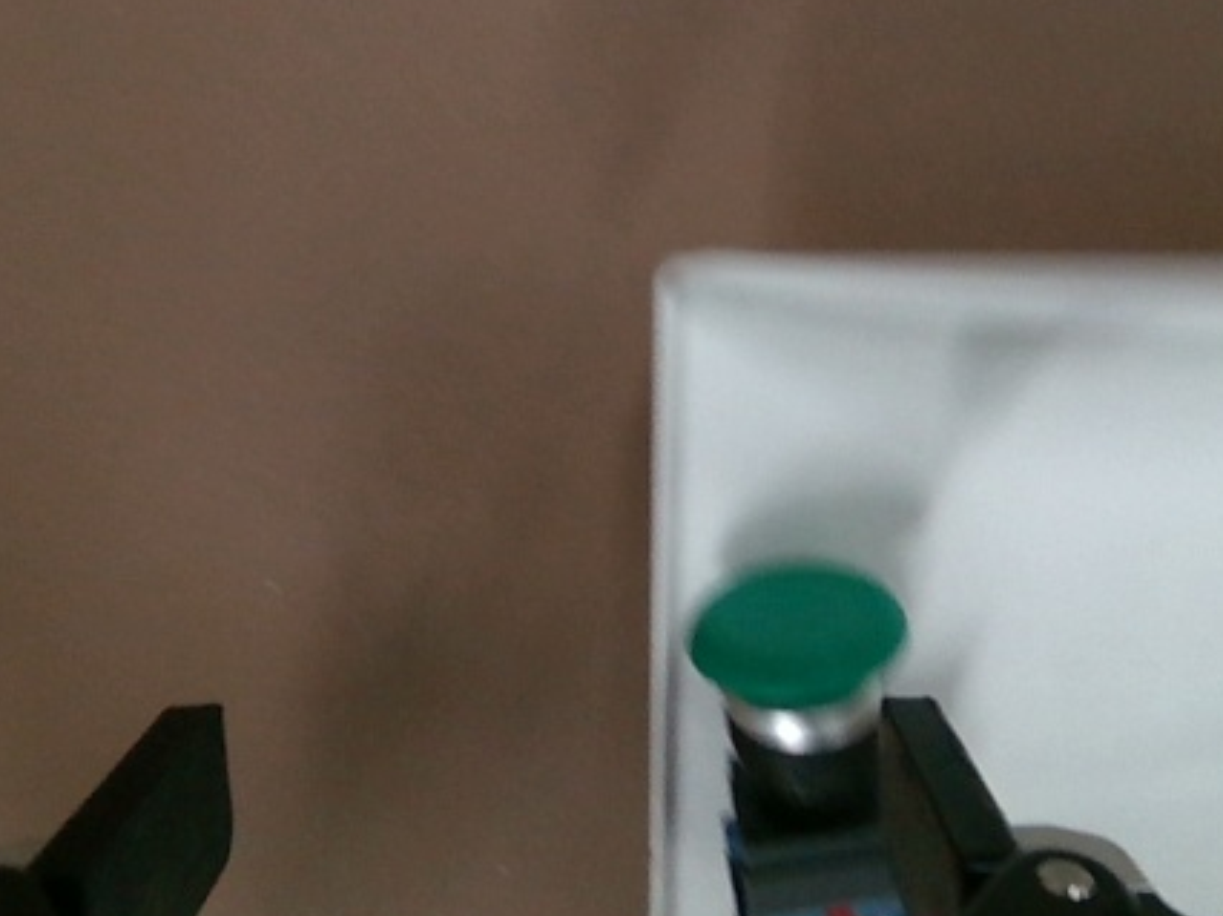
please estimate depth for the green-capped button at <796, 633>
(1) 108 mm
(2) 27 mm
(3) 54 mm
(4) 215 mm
4
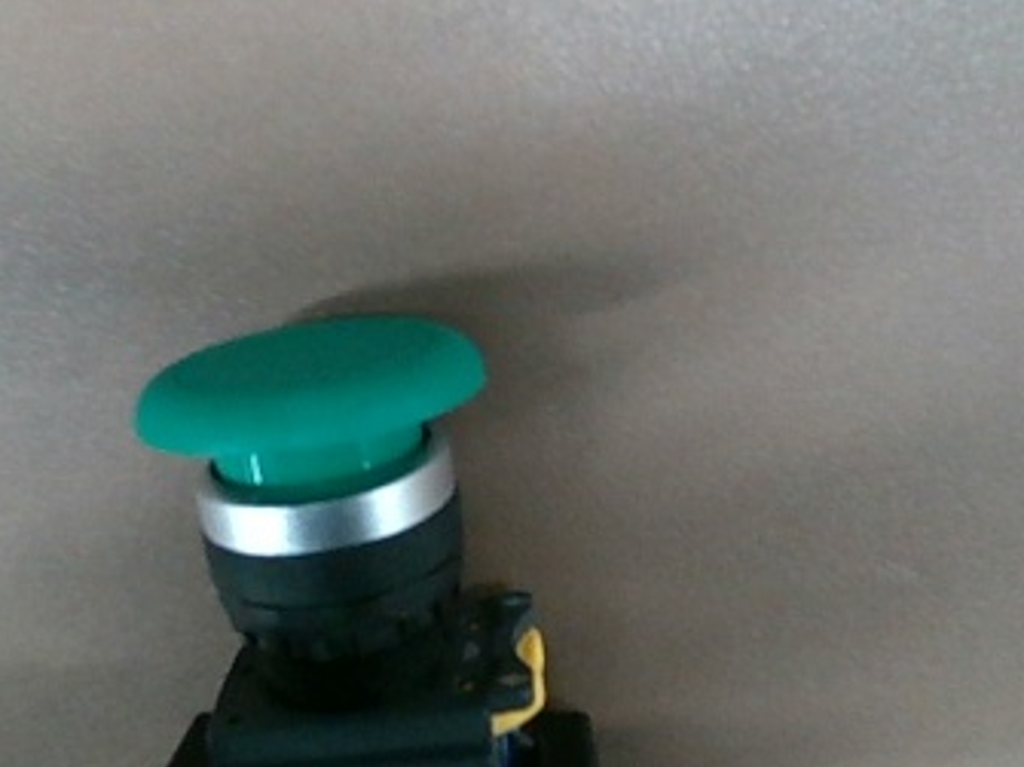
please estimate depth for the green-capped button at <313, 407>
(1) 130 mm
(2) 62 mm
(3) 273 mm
1
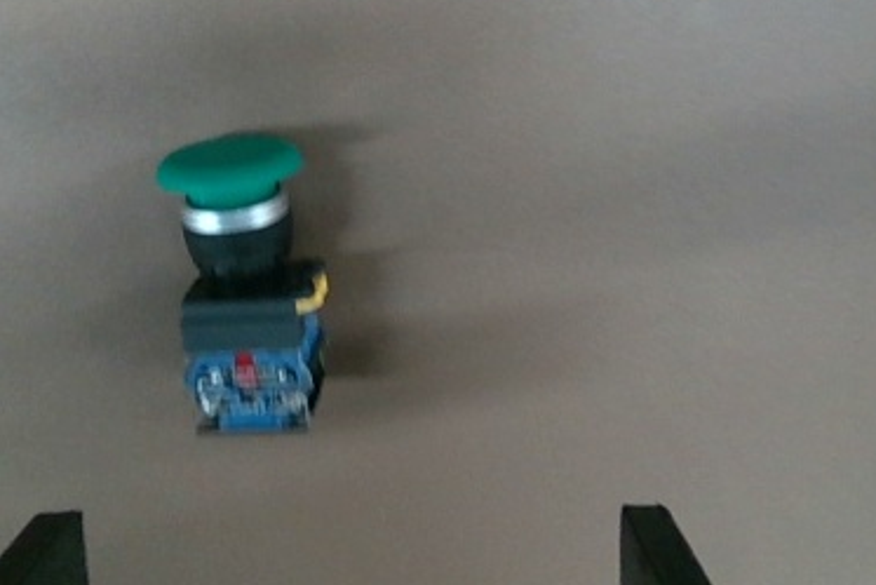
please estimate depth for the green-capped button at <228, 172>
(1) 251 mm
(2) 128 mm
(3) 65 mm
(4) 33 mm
1
